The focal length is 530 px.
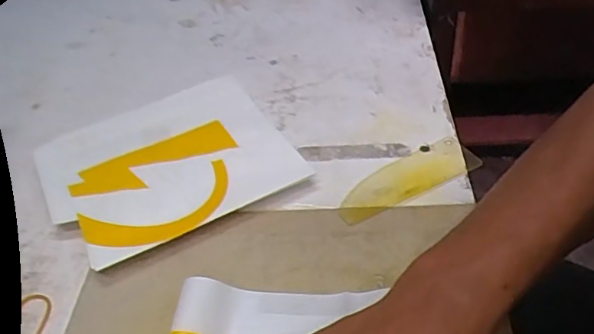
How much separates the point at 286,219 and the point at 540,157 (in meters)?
0.180

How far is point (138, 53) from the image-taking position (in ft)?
2.055

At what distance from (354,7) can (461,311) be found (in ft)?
1.621

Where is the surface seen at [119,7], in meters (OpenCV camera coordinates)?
(-0.251, -0.225, 0.749)

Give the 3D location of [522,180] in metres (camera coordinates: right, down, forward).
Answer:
(0.133, 0.008, 0.313)

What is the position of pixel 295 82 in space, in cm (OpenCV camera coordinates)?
(-0.1, -8.7, 54.4)

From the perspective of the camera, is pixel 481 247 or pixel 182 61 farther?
pixel 182 61

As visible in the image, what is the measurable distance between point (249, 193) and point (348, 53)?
231 mm

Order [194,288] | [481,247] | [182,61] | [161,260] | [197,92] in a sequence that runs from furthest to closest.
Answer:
[182,61], [197,92], [161,260], [194,288], [481,247]

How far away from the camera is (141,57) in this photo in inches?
24.14

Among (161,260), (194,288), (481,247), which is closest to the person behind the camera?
(481,247)

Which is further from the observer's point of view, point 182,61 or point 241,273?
point 182,61

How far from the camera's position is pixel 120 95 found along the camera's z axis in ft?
1.824

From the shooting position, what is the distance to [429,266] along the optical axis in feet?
0.924

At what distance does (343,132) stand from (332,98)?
0.060 m

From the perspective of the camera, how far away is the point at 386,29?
2.015 ft

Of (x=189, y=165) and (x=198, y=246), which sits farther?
(x=189, y=165)

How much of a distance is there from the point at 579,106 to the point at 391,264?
0.157 meters

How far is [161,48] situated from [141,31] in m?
0.083

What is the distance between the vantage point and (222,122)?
0.489m

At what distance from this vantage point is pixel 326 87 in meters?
0.535

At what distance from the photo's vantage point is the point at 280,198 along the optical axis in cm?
41.5

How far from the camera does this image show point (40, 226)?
423mm
